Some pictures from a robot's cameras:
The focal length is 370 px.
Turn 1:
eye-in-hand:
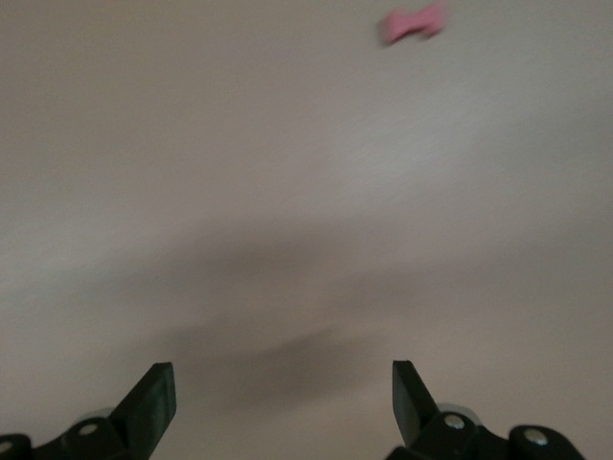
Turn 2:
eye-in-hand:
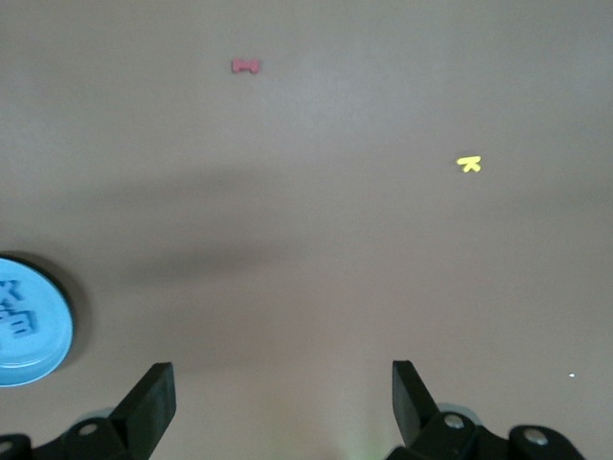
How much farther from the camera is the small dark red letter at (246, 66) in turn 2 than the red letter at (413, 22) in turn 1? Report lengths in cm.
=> 25.1
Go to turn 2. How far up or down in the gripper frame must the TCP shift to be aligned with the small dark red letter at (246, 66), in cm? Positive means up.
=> 23.4
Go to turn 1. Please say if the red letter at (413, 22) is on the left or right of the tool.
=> right
